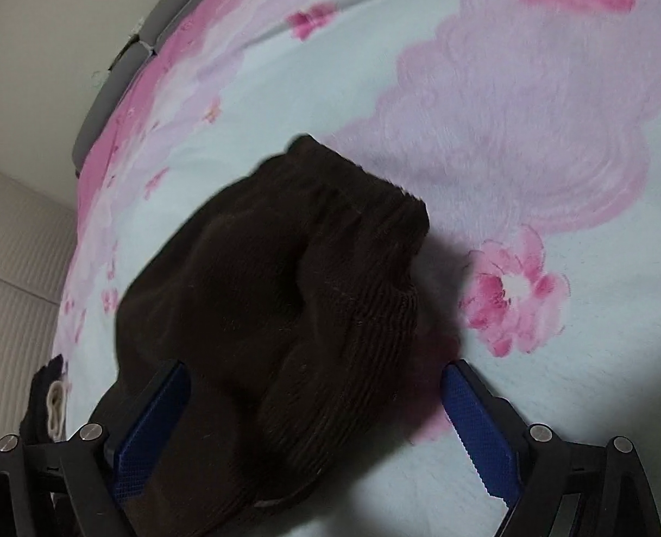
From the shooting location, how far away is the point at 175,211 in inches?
11.35

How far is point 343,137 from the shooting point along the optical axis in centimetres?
17.5

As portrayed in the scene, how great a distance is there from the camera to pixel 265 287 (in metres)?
0.119

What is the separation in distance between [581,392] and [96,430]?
0.134m

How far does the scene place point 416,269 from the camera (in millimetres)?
128

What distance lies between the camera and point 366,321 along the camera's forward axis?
0.097 metres

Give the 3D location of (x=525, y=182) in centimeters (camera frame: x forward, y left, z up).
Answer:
(10.5, -7.2, 3.1)

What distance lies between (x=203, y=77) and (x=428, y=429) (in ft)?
1.702

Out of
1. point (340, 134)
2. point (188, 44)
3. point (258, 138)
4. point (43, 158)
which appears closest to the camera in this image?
point (340, 134)

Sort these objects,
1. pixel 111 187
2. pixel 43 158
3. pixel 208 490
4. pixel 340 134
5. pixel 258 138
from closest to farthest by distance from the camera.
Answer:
pixel 208 490 → pixel 340 134 → pixel 258 138 → pixel 111 187 → pixel 43 158

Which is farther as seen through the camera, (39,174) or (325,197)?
(39,174)

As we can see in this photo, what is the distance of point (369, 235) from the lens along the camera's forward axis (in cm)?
10.6

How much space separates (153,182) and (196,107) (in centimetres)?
13.7

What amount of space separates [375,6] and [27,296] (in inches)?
83.14

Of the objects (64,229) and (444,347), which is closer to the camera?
(444,347)

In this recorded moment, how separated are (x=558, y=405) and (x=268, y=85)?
0.306m

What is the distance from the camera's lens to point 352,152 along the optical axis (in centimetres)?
16.7

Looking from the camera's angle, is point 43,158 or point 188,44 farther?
point 43,158

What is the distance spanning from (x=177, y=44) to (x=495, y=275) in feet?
4.857

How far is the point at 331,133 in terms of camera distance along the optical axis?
7.21 inches

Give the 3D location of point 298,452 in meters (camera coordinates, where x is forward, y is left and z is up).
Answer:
(0.096, 0.009, -0.059)

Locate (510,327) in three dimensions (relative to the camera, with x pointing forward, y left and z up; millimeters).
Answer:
(97, -59, -19)

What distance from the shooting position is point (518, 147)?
10.8 centimetres
